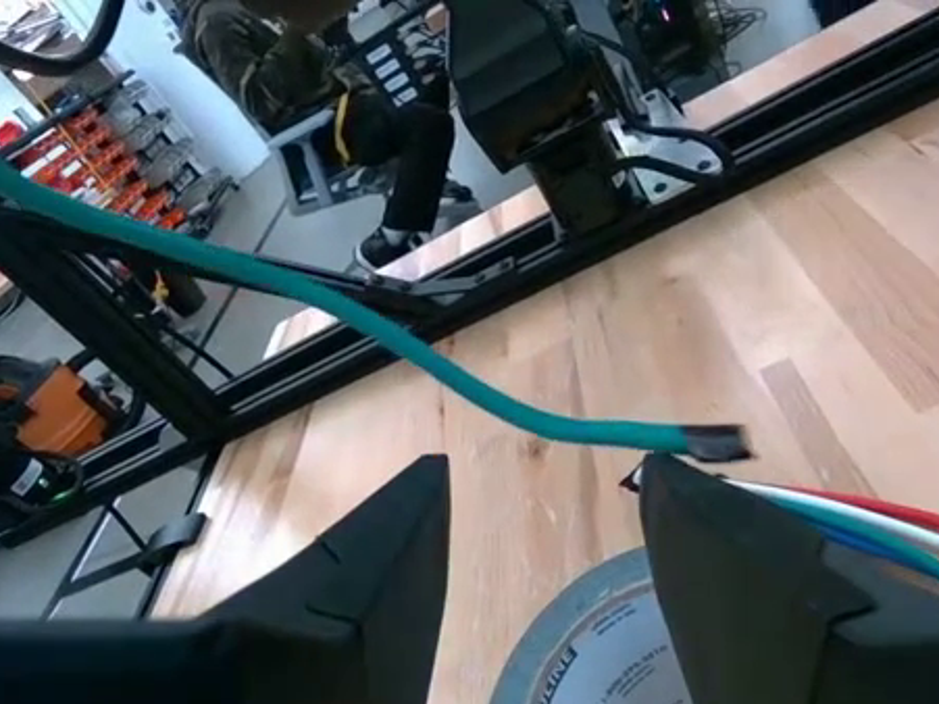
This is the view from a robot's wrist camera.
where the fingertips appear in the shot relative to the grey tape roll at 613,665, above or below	above
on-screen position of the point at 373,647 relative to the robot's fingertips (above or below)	below
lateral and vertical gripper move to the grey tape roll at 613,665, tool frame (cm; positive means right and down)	[+3, +9]
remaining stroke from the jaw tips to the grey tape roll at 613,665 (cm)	5
